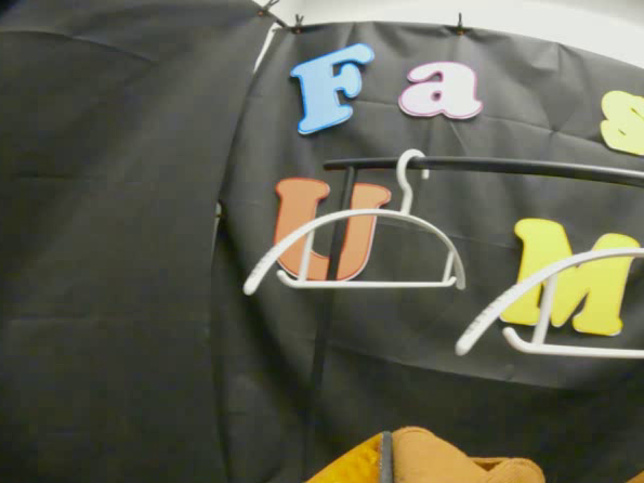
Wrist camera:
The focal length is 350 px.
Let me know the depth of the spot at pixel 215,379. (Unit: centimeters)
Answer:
93.9 centimeters from the camera.
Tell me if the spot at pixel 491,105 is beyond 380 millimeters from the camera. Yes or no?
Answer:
yes
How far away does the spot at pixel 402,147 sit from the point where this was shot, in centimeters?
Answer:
About 87.9 centimeters from the camera.
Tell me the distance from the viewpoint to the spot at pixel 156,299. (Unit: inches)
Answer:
I'd estimate 31.7 inches.
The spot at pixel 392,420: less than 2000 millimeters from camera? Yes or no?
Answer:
yes
